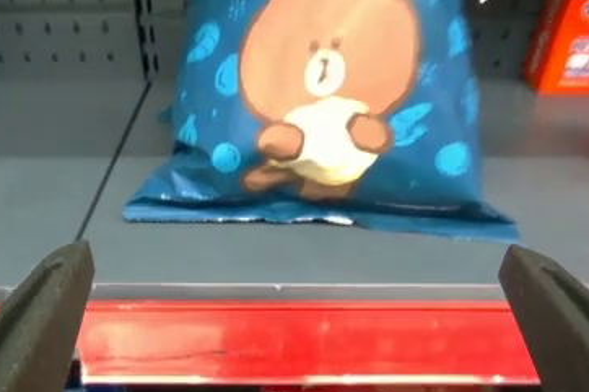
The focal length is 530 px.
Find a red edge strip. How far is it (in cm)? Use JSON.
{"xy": [155, 342], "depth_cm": 26.4}
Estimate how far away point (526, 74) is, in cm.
48.8
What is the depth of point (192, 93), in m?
0.294
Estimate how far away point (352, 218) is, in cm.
29.6
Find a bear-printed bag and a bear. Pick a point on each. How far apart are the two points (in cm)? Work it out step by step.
Bear-printed bag: pixel (324, 108), depth ~ 27.4 cm
Bear: pixel (332, 41), depth ~ 27.5 cm
Difference across the image ~ 3.5 cm
Depth difference = 27.5 - 27.4 = 0.1 cm
Straight-line distance = sqrt(difference across the image**2 + depth difference**2) = sqrt(3.5**2 + 0.1**2) = 3.5 cm
